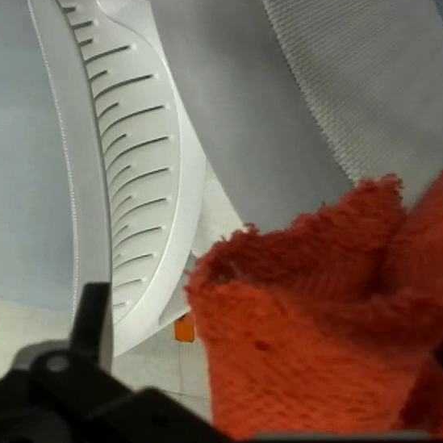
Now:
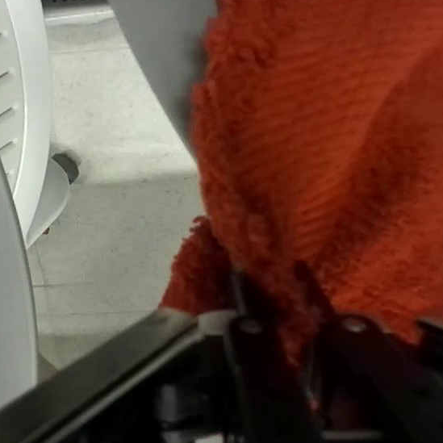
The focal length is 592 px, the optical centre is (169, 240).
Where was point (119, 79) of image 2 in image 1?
hidden
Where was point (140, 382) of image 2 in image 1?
on the gripper
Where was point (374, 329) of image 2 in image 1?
on the gripper
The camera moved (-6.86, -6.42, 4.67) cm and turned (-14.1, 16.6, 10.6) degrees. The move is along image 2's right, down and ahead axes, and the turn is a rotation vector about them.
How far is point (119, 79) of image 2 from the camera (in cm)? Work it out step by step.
Same point in image 1: hidden, so can't triangulate
Estimated depth ≈ 110.2 cm
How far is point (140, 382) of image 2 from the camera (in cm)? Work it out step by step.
Same point in image 1: it moves with the camera, so can't triangulate
Estimated depth ≈ 10.5 cm
